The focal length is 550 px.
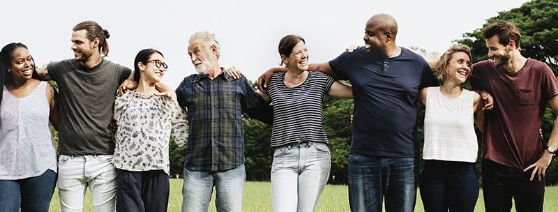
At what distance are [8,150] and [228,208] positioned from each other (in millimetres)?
2165

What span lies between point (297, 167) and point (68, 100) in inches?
91.9

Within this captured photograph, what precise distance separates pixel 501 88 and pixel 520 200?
1.10m

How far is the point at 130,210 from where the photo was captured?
5.13 meters

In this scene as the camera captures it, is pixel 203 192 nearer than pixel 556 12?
Yes

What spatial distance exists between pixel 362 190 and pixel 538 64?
2.15 meters

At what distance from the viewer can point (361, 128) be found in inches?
197

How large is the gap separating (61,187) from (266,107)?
7.09 feet

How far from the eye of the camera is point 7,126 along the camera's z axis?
5168mm

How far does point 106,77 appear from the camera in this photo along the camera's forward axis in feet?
17.8

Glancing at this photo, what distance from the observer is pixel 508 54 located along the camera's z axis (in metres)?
5.27

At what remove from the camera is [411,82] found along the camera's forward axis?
5.00 meters

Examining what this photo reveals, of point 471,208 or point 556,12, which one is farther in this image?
point 556,12

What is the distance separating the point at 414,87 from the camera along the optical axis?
5012mm

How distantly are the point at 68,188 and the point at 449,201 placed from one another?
3.60 metres

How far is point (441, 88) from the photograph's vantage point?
16.9ft

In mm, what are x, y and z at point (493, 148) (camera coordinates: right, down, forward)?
(2075, 415, 5289)

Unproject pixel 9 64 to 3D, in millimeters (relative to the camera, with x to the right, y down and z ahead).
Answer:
(-2609, -402, 5289)

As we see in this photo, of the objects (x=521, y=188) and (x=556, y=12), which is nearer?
(x=521, y=188)

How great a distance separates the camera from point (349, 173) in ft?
16.9

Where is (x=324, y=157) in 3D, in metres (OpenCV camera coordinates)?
(0.43, 0.49, 5.16)
